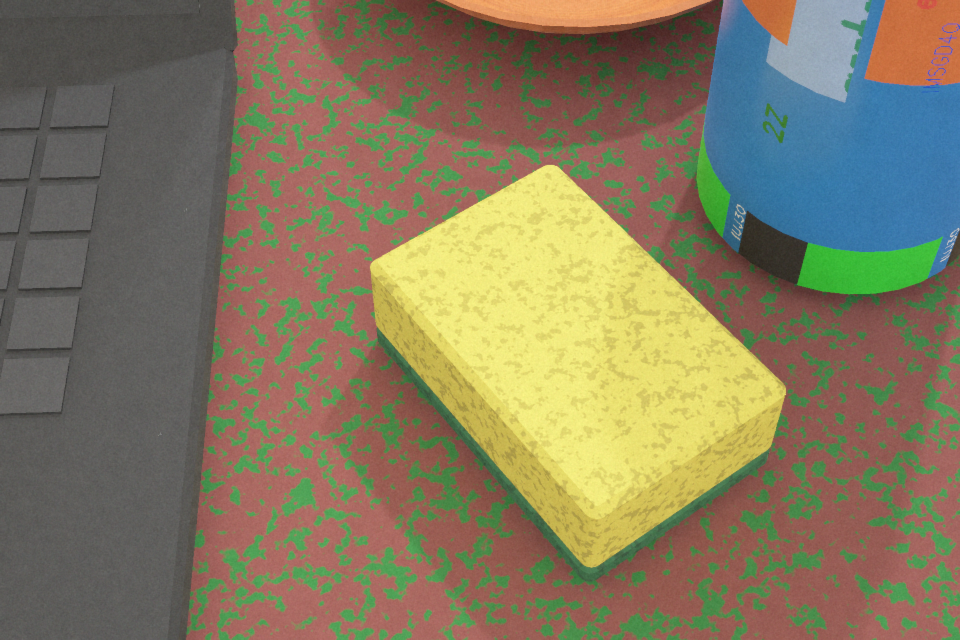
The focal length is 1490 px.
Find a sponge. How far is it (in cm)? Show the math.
Position in the image: (574, 368)
Edge pixels: (454, 216), (702, 505)
Apparent size = √((702 − 454)² + (505 − 216)²) = 381 px
Real size ≈ 9.2 cm
Distance from the camera = focal length × real size ÷ apparent size = 1490 × 9.2 ÷ 381 = 36.0 cm
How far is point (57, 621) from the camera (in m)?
0.326
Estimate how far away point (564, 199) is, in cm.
37.1
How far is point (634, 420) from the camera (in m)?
0.332
